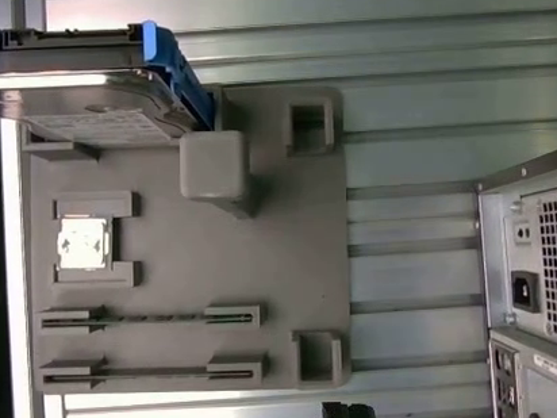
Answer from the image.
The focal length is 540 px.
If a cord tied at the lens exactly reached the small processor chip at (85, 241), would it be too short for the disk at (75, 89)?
no
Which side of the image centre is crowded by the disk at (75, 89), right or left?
left
